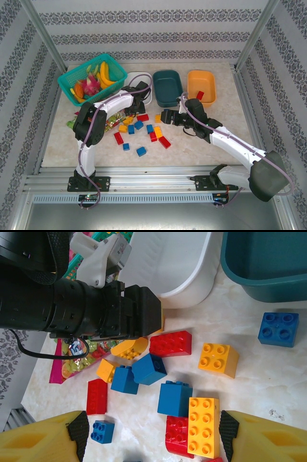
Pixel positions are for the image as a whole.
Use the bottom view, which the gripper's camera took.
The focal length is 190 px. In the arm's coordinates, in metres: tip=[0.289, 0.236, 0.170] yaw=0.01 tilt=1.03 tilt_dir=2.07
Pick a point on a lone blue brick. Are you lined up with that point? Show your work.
Lone blue brick: pixel (278, 328)
Going straight down, the gripper lands at: (242, 424)
Gap right in the image: about 0.058 m
Gap up in the image: about 0.091 m
Image right, in the arm's axes = (cos(yaw), sin(yaw)) = (cos(0.01), sin(0.01)) = (1.000, 0.010)
Image up, in the arm's axes = (-sin(yaw), cos(yaw)) = (-0.010, 1.000)
Move = gap right * image right + gap up * image up = 0.058 * (1.000, 0.010) + 0.091 * (-0.010, 1.000) = (0.057, 0.092) m
New position = tip + move = (0.289, 0.236) + (0.057, 0.092) = (0.346, 0.328) m
Length of the move = sqrt(0.057^2 + 0.092^2) = 0.108 m
Lined up (within 0.02 m)? 0.108 >= 0.02, so no
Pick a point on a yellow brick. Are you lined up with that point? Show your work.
Yellow brick: pixel (204, 426)
Going straight down, the gripper lands at: (242, 424)
Gap right in the image: about -0.037 m
Gap up in the image: about -0.002 m
Image right, in the arm's axes = (cos(yaw), sin(yaw)) = (cos(0.01), sin(0.01)) = (1.000, 0.010)
Image up, in the arm's axes = (-sin(yaw), cos(yaw)) = (-0.010, 1.000)
Move = gap right * image right + gap up * image up = -0.037 * (1.000, 0.010) + (-0.002) * (-0.010, 1.000) = (-0.037, -0.002) m
New position = tip + move = (0.289, 0.236) + (-0.037, -0.002) = (0.252, 0.234) m
Length of the move = sqrt((-0.037)^2 + (-0.002)^2) = 0.037 m
Lined up (within 0.02 m)? 0.037 >= 0.02, so no
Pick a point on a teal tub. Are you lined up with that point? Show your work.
Teal tub: pixel (268, 260)
Going straight down, the gripper lands at: (242, 424)
Gap right in the image: about 0.070 m
Gap up in the image: about 0.191 m
Image right, in the arm's axes = (cos(yaw), sin(yaw)) = (cos(0.01), sin(0.01)) = (1.000, 0.010)
Image up, in the arm's axes = (-sin(yaw), cos(yaw)) = (-0.010, 1.000)
Move = gap right * image right + gap up * image up = 0.070 * (1.000, 0.010) + 0.191 * (-0.010, 1.000) = (0.068, 0.192) m
New position = tip + move = (0.289, 0.236) + (0.068, 0.192) = (0.357, 0.428) m
Length of the move = sqrt(0.068^2 + 0.192^2) = 0.204 m
Lined up (within 0.02 m)? 0.204 >= 0.02, so no
